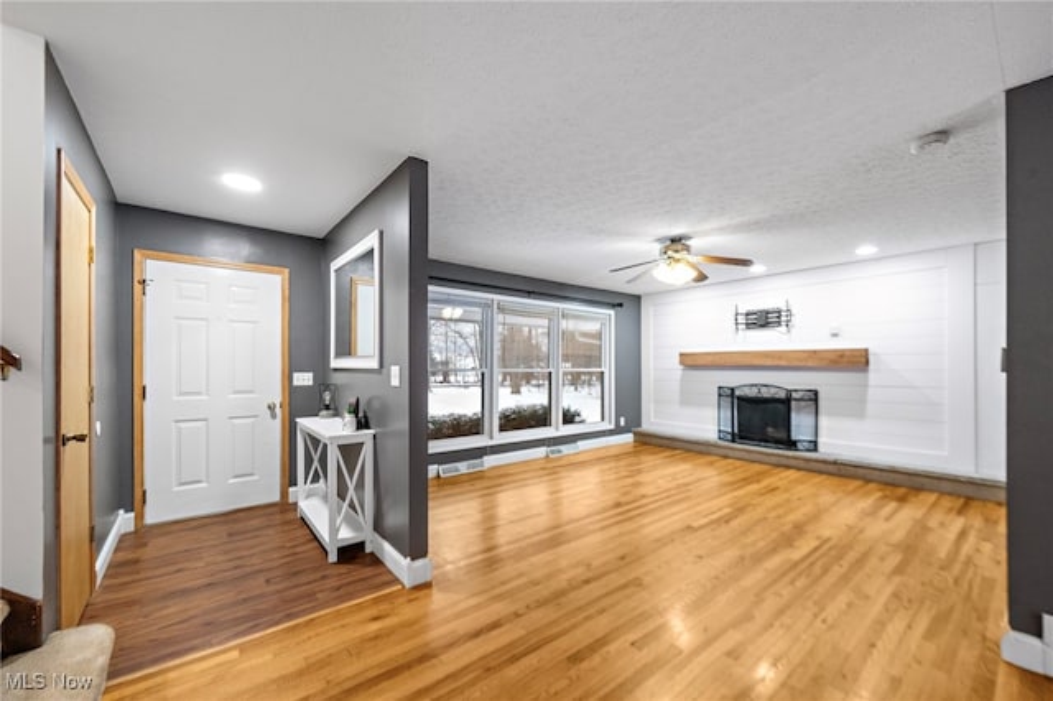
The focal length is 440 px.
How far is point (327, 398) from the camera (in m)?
3.752
